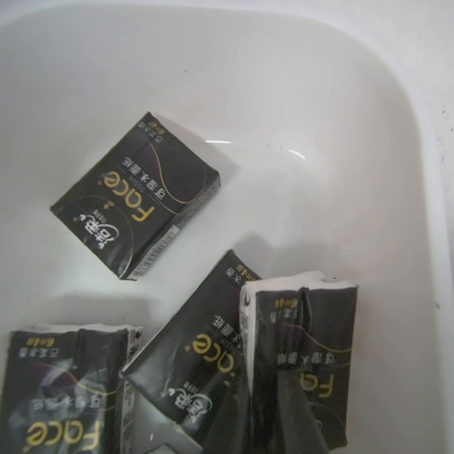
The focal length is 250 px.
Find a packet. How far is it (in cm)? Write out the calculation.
Pixel: (129, 205)
Endpoints: (89, 248), (187, 148)
Size in the image = √((187 − 89)² + (248 − 148)²) = 140 px
Physical size ≈ 6.1 cm
Distance from the camera = focal length × physical size ÷ size in the image = 250 × 6.1 ÷ 140 = 10.9 cm
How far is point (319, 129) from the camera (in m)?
0.123
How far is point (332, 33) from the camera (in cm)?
8.8
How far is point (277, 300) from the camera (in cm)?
8.2
